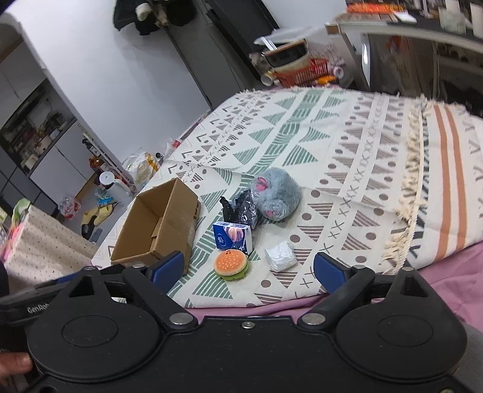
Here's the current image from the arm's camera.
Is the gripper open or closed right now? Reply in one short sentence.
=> The gripper is open.
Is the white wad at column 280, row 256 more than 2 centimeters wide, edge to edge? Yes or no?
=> Yes
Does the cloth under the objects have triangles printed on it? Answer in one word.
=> Yes
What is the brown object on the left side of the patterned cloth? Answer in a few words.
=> An open cardboard box
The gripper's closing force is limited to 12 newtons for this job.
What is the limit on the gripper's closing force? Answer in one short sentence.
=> The closing force is limited to 12 newtons.
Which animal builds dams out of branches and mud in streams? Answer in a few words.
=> The beaver
